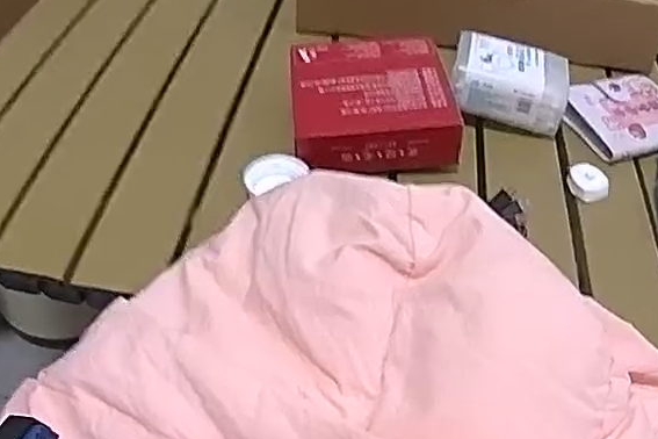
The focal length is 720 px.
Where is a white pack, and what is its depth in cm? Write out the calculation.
Position in the image: (510, 79)
Endpoints: (452, 67), (569, 100)
Size in pixels = sqrt((569 - 452)^2 + (100 - 67)^2) = 122 px
Actual size: about 8.3 cm
Distance = focal length * actual size / size in pixels = 720 * 8.3 / 122 = 49.0 cm
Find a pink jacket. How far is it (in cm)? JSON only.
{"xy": [368, 431], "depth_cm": 27.0}
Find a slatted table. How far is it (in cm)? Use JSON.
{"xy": [89, 141], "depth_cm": 46.3}
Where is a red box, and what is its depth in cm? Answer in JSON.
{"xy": [374, 100], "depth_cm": 44.8}
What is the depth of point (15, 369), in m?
0.876
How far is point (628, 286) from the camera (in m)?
0.402
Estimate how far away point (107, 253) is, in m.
0.393
